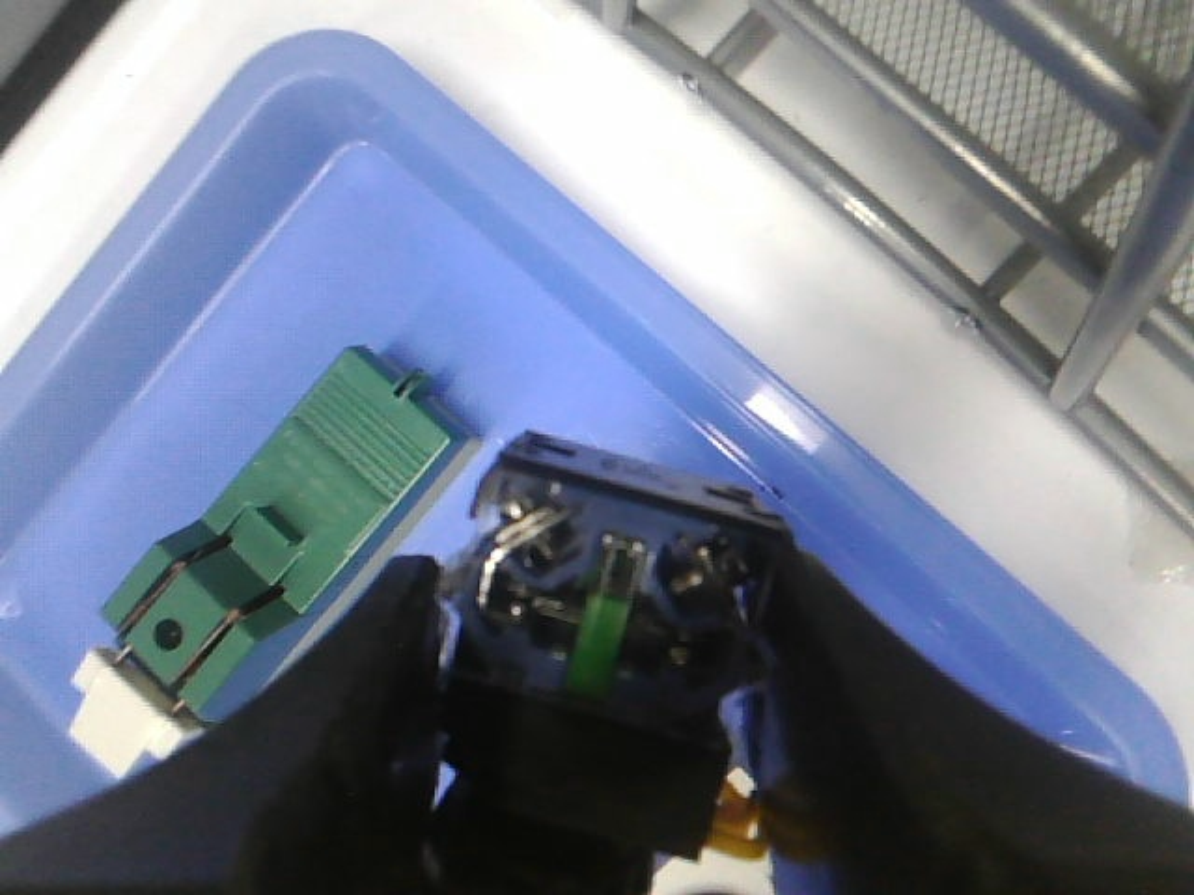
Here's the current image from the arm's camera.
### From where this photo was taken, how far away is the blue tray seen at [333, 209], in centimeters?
30 centimeters

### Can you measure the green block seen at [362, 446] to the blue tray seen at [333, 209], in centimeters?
9 centimeters

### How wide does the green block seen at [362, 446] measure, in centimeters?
4 centimeters

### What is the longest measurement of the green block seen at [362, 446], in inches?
4 inches

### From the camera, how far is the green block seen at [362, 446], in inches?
10 inches

